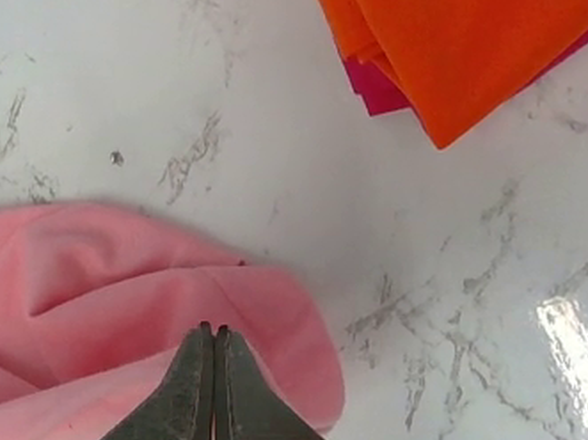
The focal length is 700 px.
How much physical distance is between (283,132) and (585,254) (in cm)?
11.1

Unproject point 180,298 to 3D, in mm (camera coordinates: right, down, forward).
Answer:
(-42, 29, 253)

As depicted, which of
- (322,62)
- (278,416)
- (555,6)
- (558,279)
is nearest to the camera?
(278,416)

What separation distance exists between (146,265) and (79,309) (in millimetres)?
32

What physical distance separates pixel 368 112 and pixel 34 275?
0.467 feet

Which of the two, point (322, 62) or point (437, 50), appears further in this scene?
point (322, 62)

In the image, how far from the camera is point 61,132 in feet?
0.943

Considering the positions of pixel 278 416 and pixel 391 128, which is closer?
pixel 278 416

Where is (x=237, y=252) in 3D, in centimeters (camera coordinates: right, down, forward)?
(-2.2, 1.3, 26.4)

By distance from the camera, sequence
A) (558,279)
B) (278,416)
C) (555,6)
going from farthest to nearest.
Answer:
(558,279), (555,6), (278,416)

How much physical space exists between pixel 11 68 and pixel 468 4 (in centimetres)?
19.5

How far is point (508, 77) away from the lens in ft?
0.667

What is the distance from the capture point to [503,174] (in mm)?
241

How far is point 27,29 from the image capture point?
294mm

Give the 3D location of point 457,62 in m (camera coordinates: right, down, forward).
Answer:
(0.046, -0.045, 0.206)

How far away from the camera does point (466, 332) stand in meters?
0.242

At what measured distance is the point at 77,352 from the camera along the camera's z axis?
26.6 centimetres

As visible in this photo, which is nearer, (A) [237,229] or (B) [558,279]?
(B) [558,279]

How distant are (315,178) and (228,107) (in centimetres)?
4.5

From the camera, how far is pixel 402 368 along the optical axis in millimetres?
246

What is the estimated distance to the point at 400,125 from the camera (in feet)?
0.824

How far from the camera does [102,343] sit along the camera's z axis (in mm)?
263
